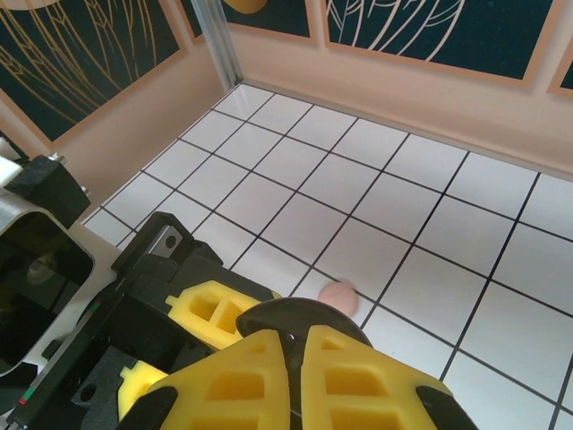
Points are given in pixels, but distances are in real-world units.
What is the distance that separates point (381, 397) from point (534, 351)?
0.421 metres

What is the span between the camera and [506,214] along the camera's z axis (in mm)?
480

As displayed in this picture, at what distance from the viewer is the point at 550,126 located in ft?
1.593

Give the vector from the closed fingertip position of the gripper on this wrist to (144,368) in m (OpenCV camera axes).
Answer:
(-0.050, 0.017, 0.027)

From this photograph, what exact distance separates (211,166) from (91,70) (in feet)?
0.850

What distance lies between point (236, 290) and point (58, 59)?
619 millimetres

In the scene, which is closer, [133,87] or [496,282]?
[496,282]

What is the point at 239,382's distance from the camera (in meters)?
0.071

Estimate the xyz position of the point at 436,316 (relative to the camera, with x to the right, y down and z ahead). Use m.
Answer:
(0.179, 0.117, 0.419)

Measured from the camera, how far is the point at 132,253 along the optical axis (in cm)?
15.4

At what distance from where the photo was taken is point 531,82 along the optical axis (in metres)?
0.462

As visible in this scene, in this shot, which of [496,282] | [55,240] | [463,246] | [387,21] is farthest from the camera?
[387,21]

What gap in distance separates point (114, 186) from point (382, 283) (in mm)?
524

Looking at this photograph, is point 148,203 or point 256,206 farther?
point 148,203

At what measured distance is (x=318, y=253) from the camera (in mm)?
502

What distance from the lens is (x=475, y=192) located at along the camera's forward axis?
510mm

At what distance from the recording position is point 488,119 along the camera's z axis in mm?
533

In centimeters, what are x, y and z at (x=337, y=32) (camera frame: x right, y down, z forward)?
(8.7, -31.2, 59.0)

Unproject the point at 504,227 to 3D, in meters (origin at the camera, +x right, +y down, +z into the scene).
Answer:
(0.292, 0.012, 0.469)

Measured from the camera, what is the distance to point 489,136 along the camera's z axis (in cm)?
55.0

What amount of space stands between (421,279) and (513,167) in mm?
239

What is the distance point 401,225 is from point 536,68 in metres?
0.260

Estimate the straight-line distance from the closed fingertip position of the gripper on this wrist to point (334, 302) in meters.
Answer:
0.353

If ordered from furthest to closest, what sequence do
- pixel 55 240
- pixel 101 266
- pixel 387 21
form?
pixel 387 21, pixel 101 266, pixel 55 240

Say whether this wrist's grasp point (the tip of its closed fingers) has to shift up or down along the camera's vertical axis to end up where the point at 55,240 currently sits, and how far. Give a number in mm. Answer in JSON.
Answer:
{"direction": "up", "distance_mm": 28}

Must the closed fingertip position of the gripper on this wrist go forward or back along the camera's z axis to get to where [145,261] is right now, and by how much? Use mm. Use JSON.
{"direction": "forward", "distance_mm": 58}

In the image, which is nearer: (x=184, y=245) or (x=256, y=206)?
(x=184, y=245)
